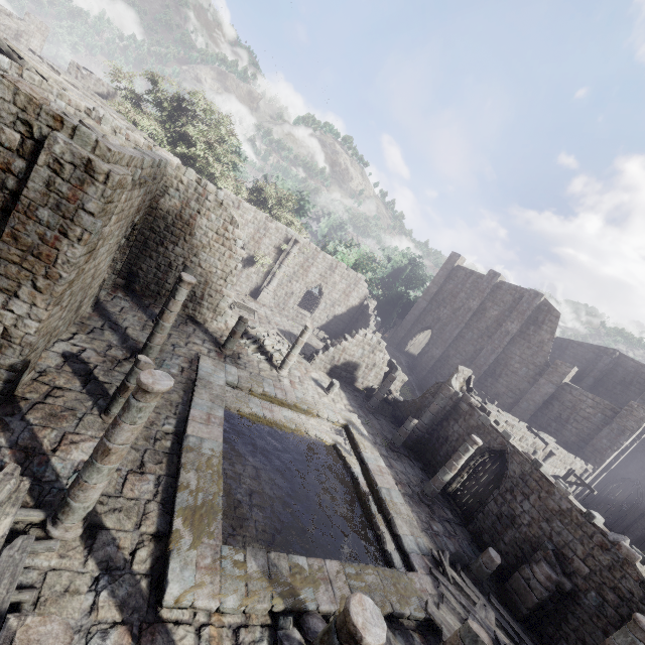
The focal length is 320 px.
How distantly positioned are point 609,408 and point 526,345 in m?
6.97

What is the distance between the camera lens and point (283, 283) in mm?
29625

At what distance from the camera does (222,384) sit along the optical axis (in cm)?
1385

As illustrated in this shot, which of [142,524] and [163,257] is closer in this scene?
[142,524]

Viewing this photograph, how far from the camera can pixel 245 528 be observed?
30.4 feet

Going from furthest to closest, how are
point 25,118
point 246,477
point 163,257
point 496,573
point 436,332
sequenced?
point 436,332 → point 163,257 → point 496,573 → point 246,477 → point 25,118

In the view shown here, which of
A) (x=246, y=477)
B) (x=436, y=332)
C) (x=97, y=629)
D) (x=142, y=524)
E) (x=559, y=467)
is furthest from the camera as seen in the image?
(x=436, y=332)

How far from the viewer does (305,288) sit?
30359 millimetres

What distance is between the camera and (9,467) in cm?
654

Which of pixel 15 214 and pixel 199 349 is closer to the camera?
pixel 15 214

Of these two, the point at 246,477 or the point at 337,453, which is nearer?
the point at 246,477

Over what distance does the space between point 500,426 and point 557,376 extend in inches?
471

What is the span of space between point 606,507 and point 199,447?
36459 millimetres

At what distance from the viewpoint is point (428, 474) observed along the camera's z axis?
18.5m

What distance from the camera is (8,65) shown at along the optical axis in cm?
1285

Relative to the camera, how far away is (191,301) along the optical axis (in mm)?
18516

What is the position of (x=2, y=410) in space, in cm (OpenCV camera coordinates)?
(-793, 218, 799)

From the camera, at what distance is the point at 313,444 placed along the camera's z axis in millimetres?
14844

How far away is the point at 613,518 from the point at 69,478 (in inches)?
1561

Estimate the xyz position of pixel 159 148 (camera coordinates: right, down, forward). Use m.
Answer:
(-7.79, -8.32, 15.43)

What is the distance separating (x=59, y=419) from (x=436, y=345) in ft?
101

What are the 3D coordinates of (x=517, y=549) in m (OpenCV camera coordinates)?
(8.33, 9.71, 13.78)

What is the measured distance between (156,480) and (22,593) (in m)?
3.31
